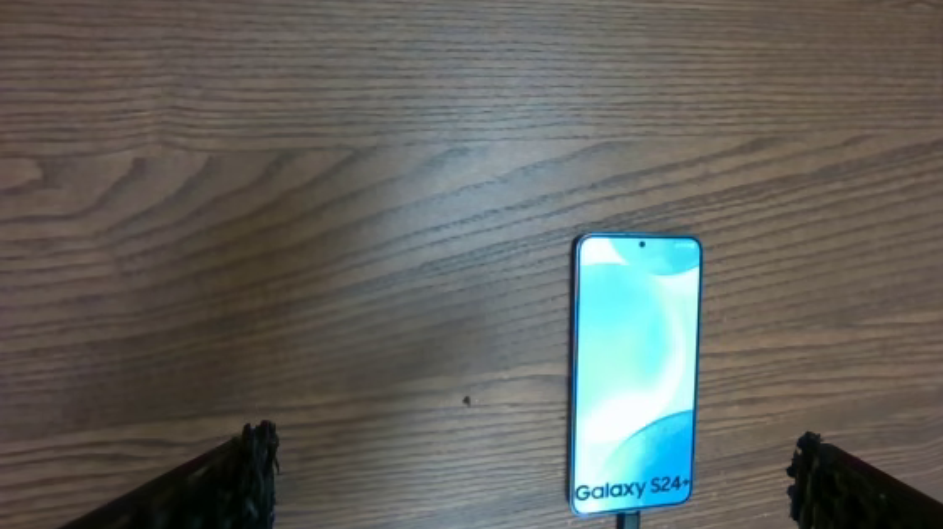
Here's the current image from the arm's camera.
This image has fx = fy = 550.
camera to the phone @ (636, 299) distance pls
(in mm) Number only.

303

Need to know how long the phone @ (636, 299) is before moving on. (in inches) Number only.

6.2

